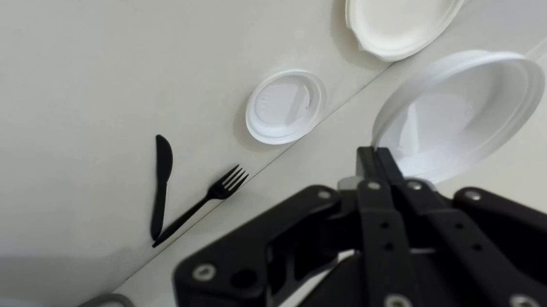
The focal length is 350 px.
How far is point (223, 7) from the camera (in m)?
0.293
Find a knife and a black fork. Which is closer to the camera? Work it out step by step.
Knife: pixel (163, 146), depth ≈ 35.5 cm
Black fork: pixel (225, 187), depth ≈ 41.4 cm
Compare the depths: 35.5 < 41.4
Closer to the camera: knife
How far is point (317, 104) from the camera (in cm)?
39.3
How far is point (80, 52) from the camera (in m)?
0.270
